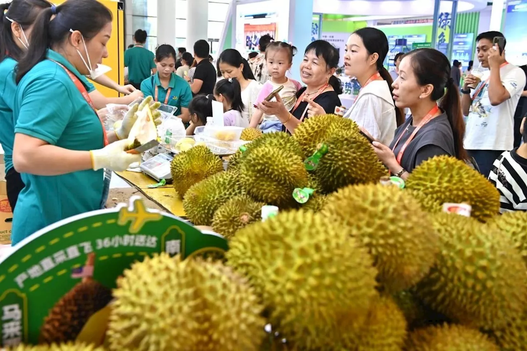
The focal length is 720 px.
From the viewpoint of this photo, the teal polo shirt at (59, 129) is 202cm away.
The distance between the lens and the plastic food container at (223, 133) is 314cm.
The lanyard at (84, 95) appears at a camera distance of 219cm.
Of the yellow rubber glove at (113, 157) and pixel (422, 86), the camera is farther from pixel (422, 86).
